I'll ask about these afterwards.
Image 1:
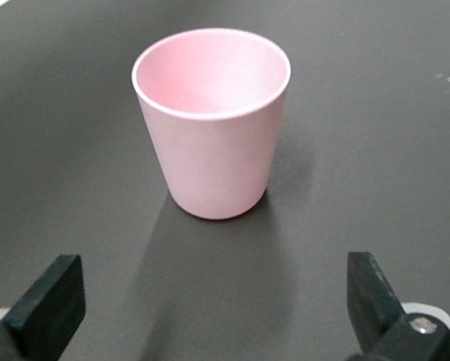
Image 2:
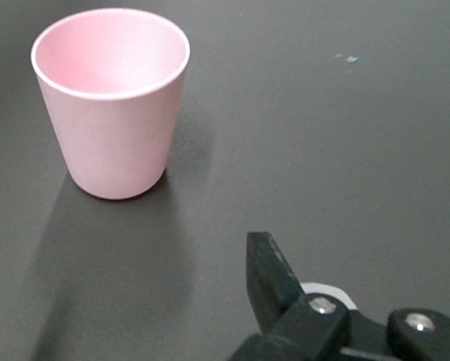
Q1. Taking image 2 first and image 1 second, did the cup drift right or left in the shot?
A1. right

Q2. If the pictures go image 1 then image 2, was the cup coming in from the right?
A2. yes

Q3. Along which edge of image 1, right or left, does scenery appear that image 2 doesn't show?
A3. left

